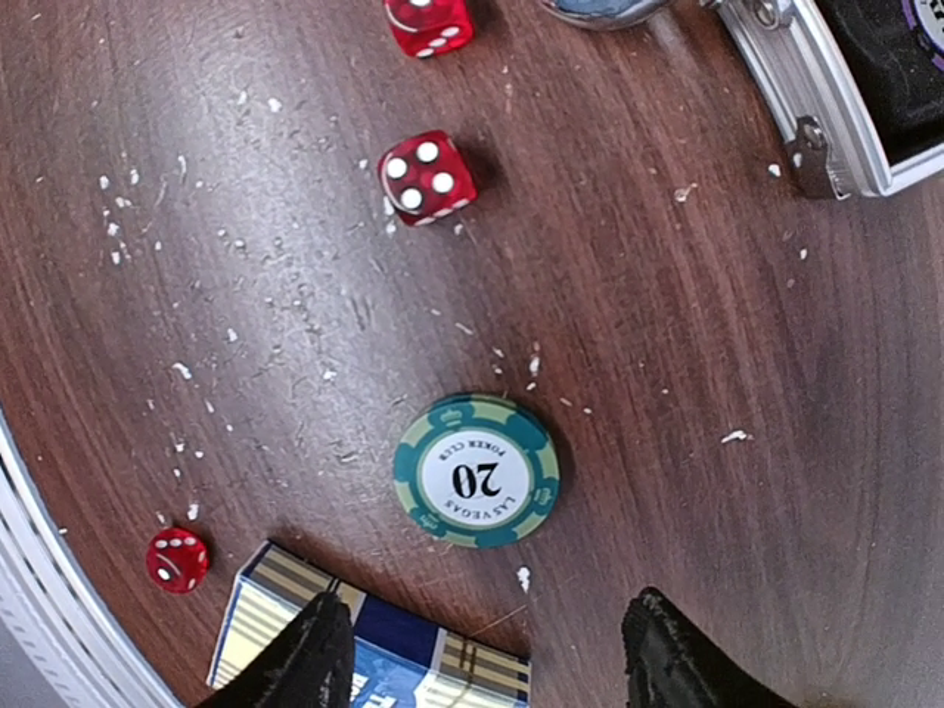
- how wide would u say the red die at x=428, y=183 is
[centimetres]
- 1.6 cm
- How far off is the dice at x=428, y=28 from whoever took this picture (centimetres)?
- 8.6 cm
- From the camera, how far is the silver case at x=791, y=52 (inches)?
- 2.9 in
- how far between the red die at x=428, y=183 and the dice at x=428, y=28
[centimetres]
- 3.3 cm
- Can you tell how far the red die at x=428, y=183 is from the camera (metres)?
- 0.093 m
